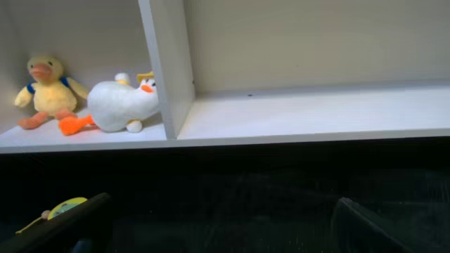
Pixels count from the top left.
The yellow duck plush near column 55, row 100 is on the left or the right of the end effector?
[1] left
[2] right
1
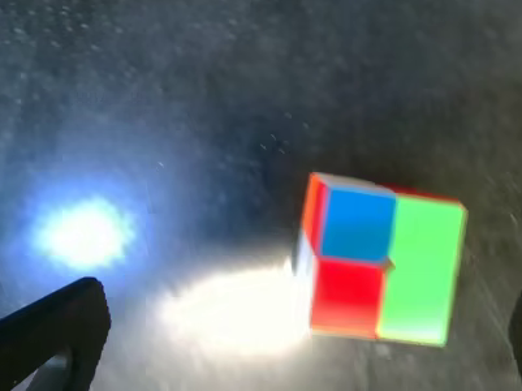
The colour cube near column 380, row 243 is on the left or the right of the end effector?
[1] left
[2] right
2
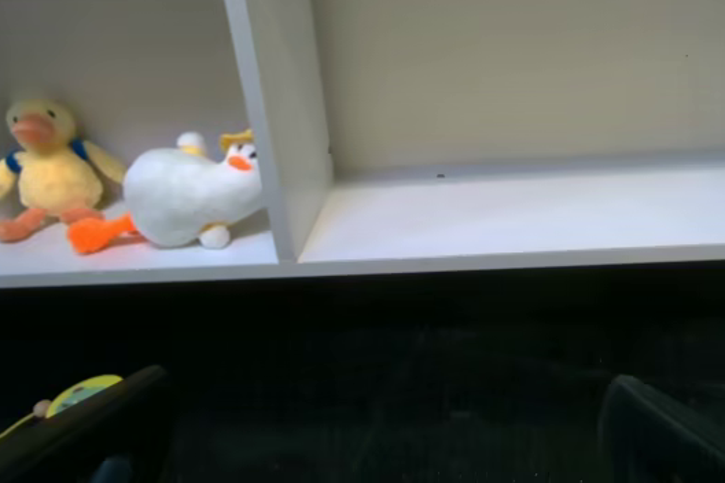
The white plush duck near column 191, row 195 is on the left or the right of the end effector?
[1] right
[2] left
2
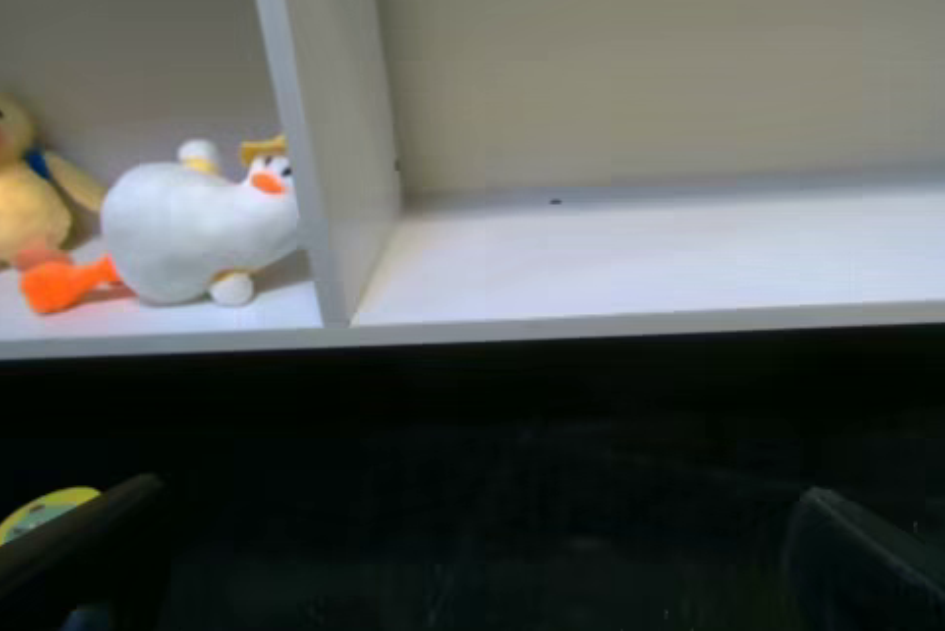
The yellow duck near column 10, row 217 is on the left or the right of the end effector?
[1] left
[2] right
1
